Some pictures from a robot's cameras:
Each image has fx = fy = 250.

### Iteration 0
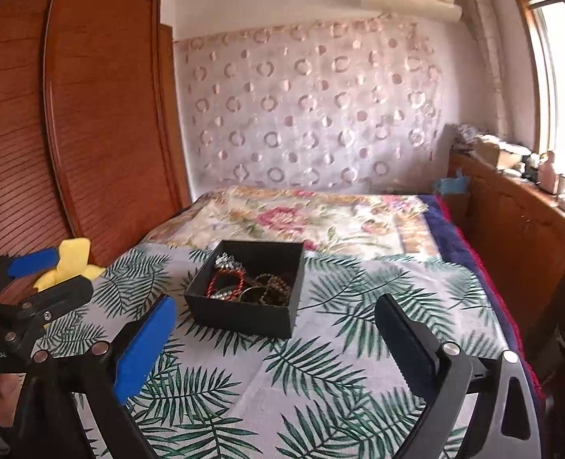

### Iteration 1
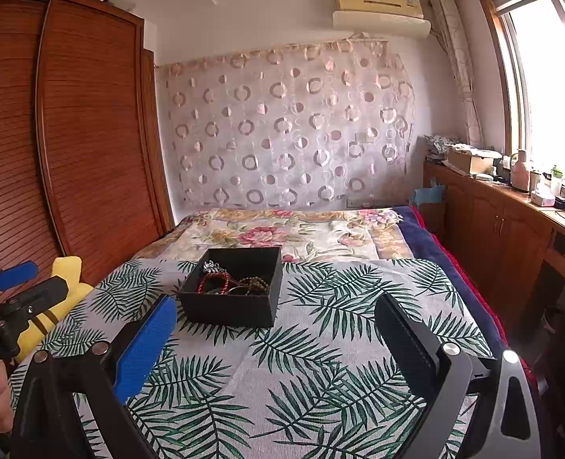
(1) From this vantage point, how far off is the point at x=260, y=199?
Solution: It's about 2.27 m away.
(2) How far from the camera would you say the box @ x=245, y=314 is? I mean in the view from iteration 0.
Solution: Depth: 0.24 m.
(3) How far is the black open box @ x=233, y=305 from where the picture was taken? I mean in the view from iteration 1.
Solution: About 0.30 m.
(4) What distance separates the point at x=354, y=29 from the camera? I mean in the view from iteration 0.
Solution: Its depth is about 1.44 m.
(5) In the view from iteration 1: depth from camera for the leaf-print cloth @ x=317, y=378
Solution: 0.23 m, roughly.
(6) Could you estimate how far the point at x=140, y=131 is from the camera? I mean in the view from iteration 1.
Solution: 1.16 m from the camera.
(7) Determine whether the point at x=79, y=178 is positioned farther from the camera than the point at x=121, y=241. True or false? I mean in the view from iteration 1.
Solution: false
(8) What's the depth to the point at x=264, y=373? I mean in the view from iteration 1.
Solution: I'd estimate 0.24 m.
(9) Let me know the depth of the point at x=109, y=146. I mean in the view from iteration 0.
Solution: It's about 0.85 m away.
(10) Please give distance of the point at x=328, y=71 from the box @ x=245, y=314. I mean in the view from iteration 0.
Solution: Straight line: 2.02 m.
